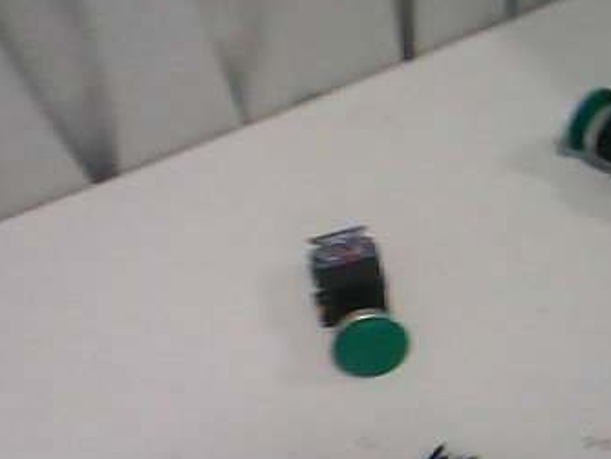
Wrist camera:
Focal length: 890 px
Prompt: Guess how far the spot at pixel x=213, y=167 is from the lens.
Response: About 544 millimetres.

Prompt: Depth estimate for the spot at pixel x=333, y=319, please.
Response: About 423 millimetres.

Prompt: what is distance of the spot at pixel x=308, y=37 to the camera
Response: About 553 millimetres.

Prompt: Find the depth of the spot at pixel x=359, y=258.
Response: About 408 millimetres.

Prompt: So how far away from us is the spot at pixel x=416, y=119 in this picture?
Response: About 551 millimetres.

